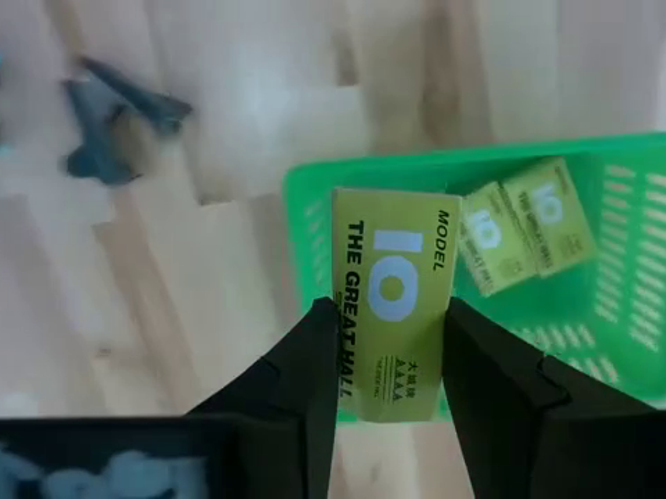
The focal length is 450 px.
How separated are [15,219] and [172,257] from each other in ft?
0.261

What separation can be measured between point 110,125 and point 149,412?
0.528 feet

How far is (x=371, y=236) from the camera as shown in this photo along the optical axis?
92 millimetres

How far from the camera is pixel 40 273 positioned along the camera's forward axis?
241mm

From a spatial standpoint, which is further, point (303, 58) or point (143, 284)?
point (143, 284)

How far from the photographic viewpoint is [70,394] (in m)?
0.265

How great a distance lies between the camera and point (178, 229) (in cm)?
22.7

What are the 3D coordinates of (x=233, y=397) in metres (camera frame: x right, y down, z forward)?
(-0.014, 0.020, 0.063)

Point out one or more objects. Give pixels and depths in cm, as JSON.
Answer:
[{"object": "small yellow-green box", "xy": [389, 340], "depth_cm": 9.3}]

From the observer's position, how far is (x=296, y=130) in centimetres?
20.8

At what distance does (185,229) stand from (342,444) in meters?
0.151

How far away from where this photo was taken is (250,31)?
19.6cm

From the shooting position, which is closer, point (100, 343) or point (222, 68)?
point (222, 68)

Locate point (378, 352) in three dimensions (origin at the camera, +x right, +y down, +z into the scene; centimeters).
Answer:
(0.9, 2.1, 9.3)

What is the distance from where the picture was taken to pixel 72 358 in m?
0.257

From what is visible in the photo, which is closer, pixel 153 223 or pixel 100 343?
pixel 153 223

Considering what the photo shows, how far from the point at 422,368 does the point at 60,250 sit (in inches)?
8.41

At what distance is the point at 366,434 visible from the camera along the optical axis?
10.25 inches
